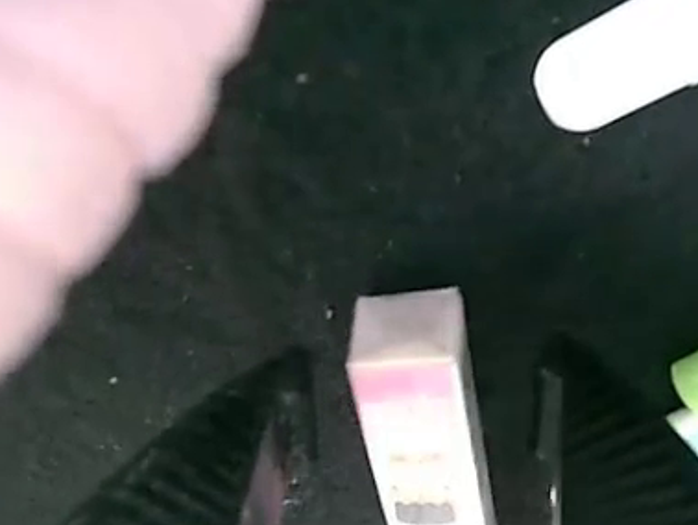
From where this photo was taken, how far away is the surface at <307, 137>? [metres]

0.118

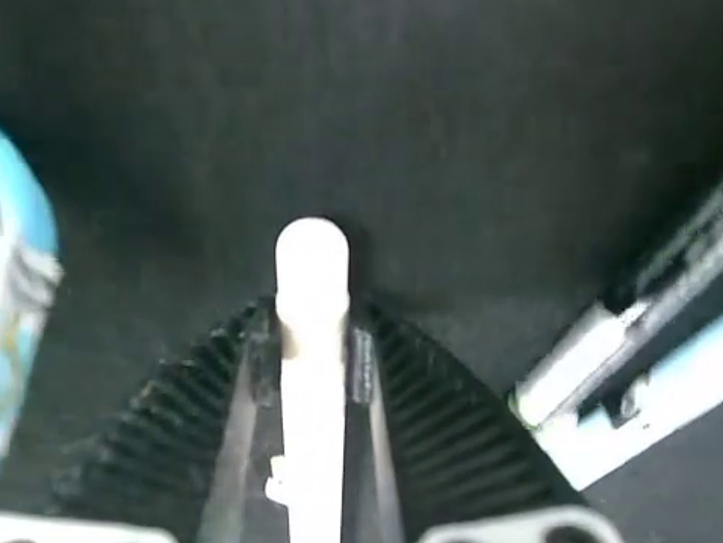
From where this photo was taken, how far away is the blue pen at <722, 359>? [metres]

0.126

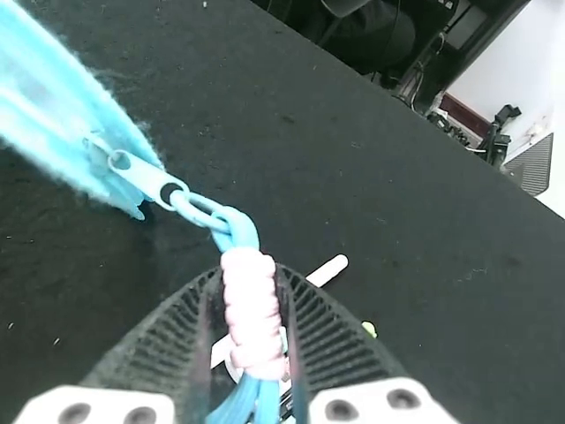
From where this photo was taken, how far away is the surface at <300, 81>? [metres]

0.405

